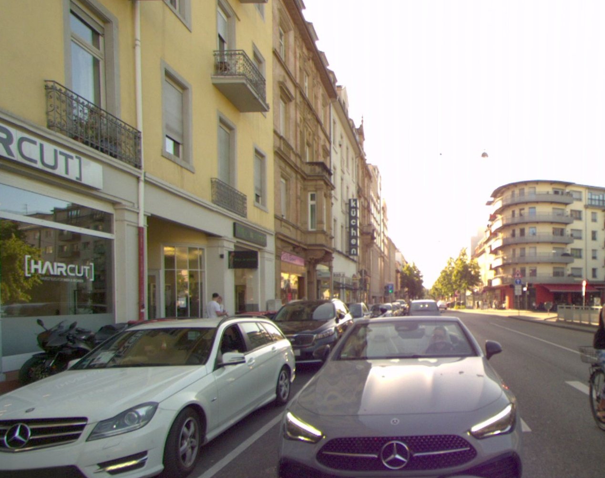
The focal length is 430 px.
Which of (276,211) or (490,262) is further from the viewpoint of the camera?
(490,262)

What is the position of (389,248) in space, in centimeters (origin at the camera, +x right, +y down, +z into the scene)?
(1604, 151, 7926)

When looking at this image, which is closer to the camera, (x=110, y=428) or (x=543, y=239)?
(x=110, y=428)

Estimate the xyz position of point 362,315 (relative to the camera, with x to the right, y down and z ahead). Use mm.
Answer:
(2415, 2997, 17214)

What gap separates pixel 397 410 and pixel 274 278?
17258 mm

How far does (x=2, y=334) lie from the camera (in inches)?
341

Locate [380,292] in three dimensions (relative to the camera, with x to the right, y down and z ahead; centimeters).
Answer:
(1091, 733, 6010)

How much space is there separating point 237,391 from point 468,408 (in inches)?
123

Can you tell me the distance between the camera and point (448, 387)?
132 inches

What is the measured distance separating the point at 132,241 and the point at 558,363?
34.8 feet

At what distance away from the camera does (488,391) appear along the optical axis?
10.8ft

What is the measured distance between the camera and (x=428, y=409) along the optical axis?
9.53ft

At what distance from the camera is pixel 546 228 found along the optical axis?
54.7m

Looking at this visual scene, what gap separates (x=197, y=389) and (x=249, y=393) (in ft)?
3.44

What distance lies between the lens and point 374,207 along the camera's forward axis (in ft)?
187

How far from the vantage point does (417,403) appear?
307 cm

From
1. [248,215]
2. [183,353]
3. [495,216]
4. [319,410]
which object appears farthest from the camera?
[495,216]

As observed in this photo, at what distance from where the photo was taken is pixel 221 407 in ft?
16.1

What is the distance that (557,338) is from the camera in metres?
15.2

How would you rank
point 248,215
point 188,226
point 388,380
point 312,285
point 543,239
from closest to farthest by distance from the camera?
1. point 388,380
2. point 188,226
3. point 248,215
4. point 312,285
5. point 543,239

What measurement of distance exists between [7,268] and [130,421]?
41335mm

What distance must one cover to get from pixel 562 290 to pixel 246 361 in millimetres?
57490

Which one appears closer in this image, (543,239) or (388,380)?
(388,380)
